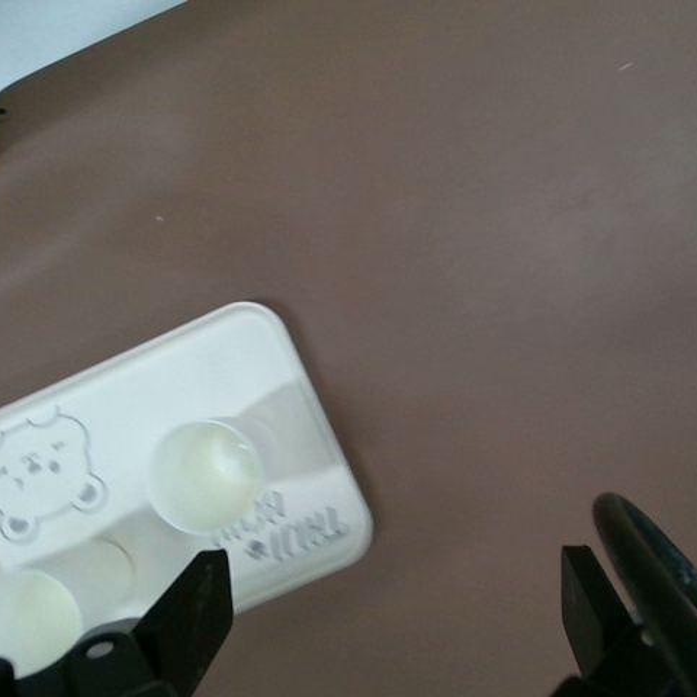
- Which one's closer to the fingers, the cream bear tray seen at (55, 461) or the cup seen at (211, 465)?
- The cup
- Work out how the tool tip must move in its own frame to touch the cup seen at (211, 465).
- Left 0.162 m, down 0.064 m, forward 0.278 m
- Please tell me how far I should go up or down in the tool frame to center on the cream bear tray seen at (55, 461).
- Down 0.062 m
